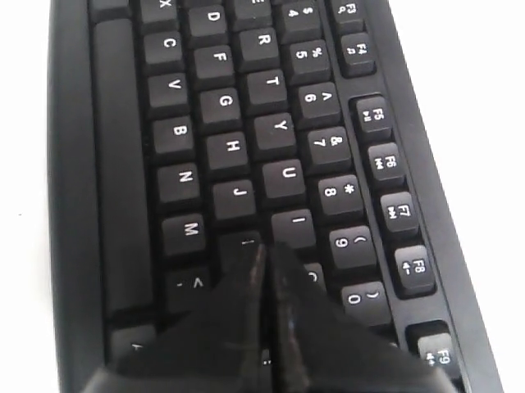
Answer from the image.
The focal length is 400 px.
What would it take, sideways and vertically, for the arm to point at the keyboard at (219, 127)? Reply in plain English.
Lining the jaws up with the keyboard at (219, 127) requires a translation of 0.7 inches left and 1.5 inches up.
Given the gripper's current pointing direction, how far ahead of the fingertips is the keyboard at (219, 127)? Reply in plain English.
The approach-axis offset between the TCP and the keyboard at (219, 127) is 2.0 inches.
